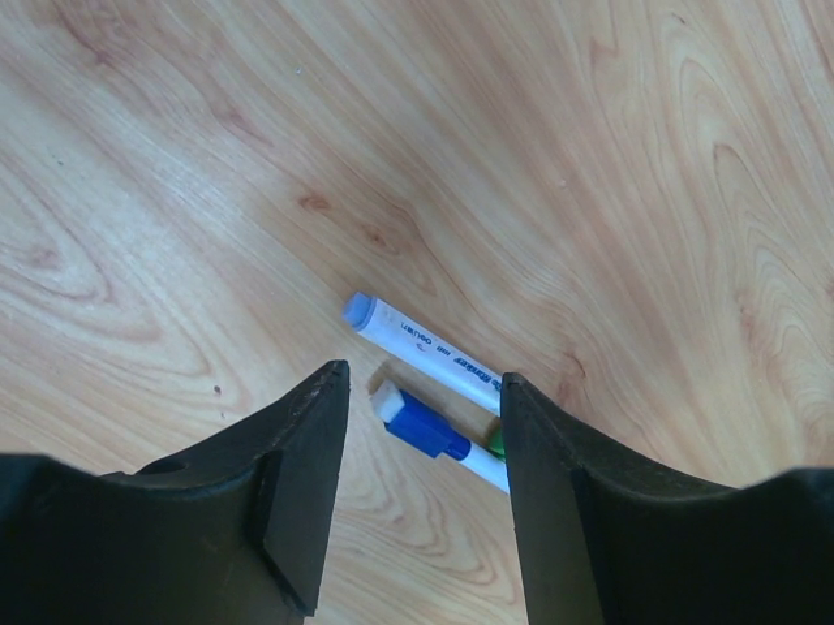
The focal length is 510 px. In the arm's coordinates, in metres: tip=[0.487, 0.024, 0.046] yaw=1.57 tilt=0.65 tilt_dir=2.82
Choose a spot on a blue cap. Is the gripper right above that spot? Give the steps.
Blue cap: pixel (426, 429)
Spot straight below the gripper: (410, 359)
Error right in the picture ≈ 0.006 m
Error up in the picture ≈ -0.025 m
Picture right, in the arm's axes = (cos(yaw), sin(yaw)) = (cos(1.57), sin(1.57)) = (0.001, 1.000)
Picture up, in the arm's axes = (-sin(yaw), cos(yaw)) = (-1.000, 0.001)
Move = error right · picture right + error up · picture up = 0.006 · (0.001, 1.000) + (-0.025) · (-1.000, 0.001) = (0.025, 0.006) m
Goal = tip + move = (0.487, 0.024) + (0.025, 0.006) = (0.512, 0.030) m
Distance to move = √(0.025² + 0.006²) = 0.026 m
Lined up (within 0.02 m)? 0.026 ≥ 0.02, so no
